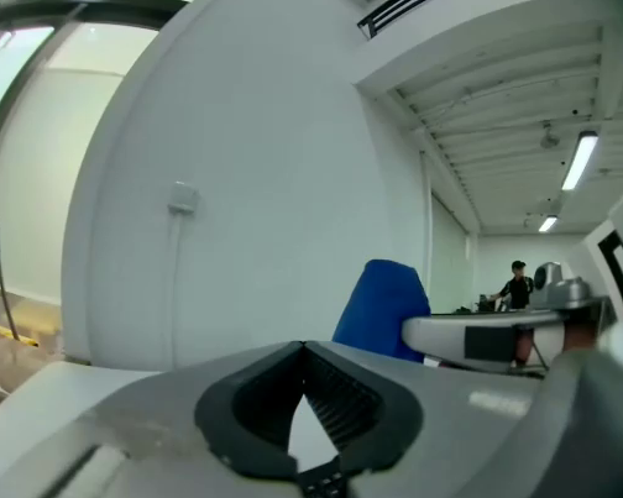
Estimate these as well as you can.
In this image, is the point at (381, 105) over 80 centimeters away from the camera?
Yes.
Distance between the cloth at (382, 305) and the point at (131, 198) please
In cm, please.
68.6
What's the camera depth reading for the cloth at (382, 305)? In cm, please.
13.6
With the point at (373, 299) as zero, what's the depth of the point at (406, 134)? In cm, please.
141.1
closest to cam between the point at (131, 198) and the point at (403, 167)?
point at (131, 198)
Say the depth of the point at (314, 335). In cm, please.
81.9
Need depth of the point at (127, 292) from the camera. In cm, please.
40.5
